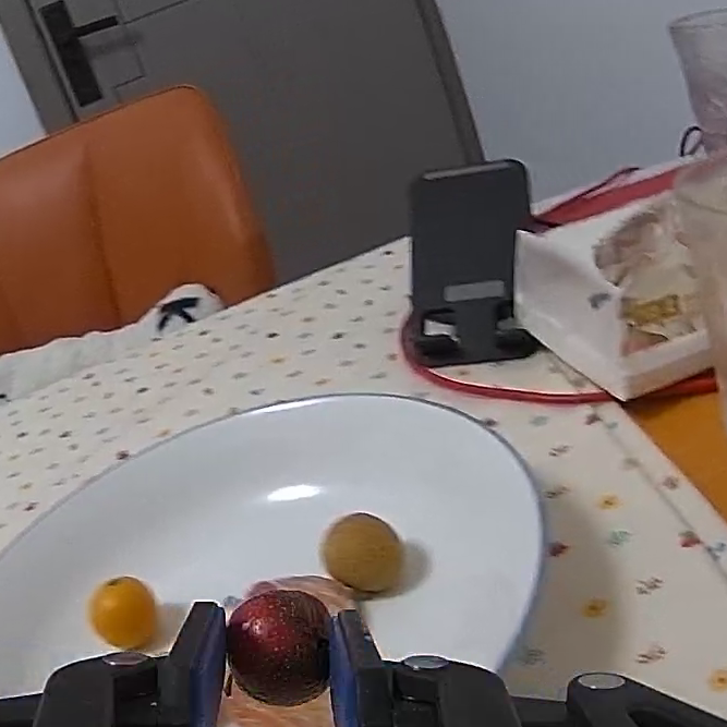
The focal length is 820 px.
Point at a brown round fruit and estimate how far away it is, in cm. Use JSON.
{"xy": [361, 550], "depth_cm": 25.2}
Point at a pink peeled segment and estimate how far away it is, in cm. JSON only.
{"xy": [290, 725], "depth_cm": 20.7}
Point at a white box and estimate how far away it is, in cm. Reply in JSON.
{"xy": [609, 322], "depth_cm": 28.7}
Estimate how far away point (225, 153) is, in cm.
73.0
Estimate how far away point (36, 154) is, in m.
0.89
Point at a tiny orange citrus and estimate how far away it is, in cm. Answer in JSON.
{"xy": [121, 610], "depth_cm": 27.0}
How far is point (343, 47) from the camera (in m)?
1.62
